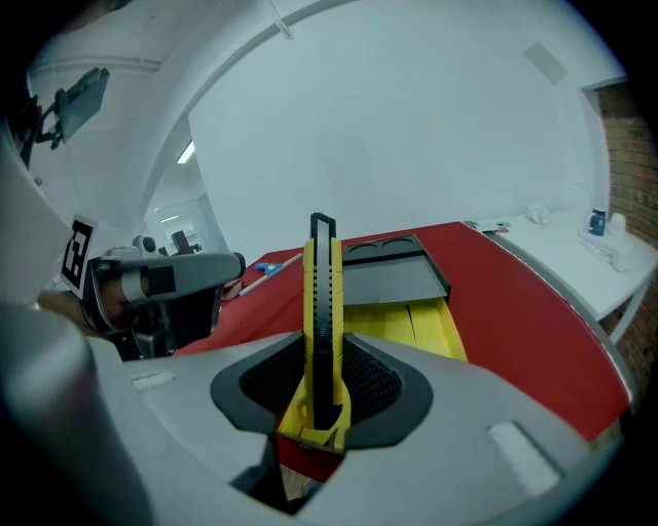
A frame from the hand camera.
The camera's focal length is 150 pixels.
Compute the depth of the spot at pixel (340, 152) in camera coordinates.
19.4 in

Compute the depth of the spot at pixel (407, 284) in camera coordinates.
9.6 in

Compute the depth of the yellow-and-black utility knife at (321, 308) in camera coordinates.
4.3 in

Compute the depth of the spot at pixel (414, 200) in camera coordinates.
18.9 in

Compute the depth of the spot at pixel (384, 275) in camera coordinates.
11.2 in

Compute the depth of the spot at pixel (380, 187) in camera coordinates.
20.0 in

